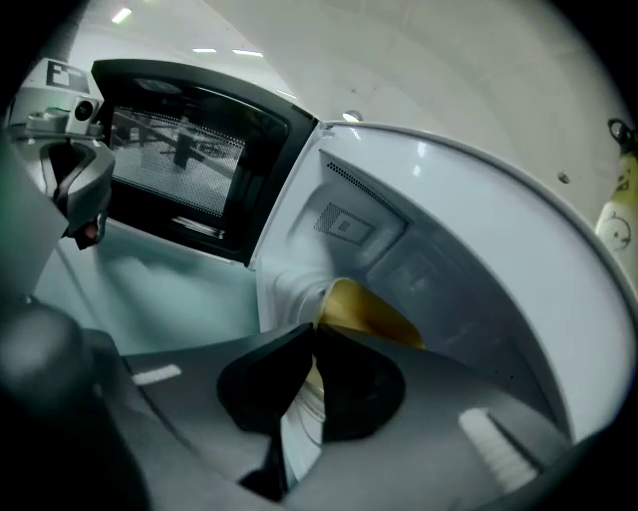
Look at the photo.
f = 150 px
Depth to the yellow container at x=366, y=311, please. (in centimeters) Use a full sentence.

Seen from the camera, the yellow container at x=366, y=311 lies at a depth of 17.9 centimeters.

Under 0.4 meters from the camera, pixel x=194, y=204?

Yes

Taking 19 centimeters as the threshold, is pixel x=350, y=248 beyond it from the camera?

Yes

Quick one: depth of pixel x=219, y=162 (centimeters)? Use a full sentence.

The depth of pixel x=219, y=162 is 16.4 centimeters.

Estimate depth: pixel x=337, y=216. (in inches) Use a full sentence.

The camera sees pixel x=337, y=216 at a depth of 9.6 inches.

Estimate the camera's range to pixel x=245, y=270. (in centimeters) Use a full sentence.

Along the camera's viewing axis, pixel x=245, y=270 is 24.4 centimeters out.

